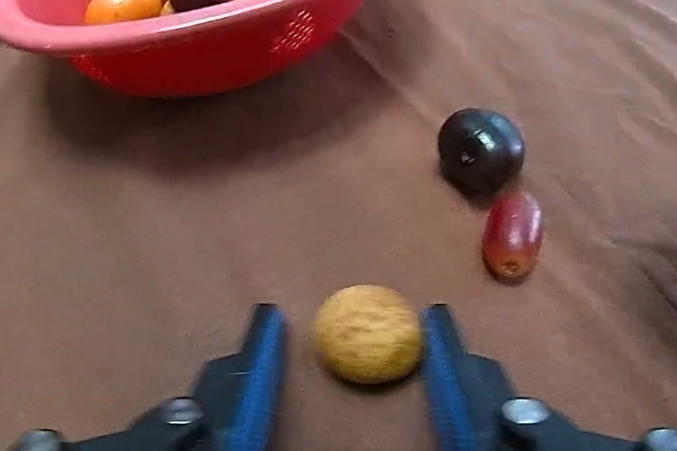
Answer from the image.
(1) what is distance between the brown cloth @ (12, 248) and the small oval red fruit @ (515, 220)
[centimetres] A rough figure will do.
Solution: About 17 centimetres.
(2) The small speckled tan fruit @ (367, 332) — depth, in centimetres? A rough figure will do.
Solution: Close to 11 centimetres.
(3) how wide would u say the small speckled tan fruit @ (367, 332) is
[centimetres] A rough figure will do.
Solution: It's about 3 centimetres across.
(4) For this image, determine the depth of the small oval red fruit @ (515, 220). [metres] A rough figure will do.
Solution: 0.14 metres, roughly.
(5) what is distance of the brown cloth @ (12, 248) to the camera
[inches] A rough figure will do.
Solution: Estimated at 6 inches.
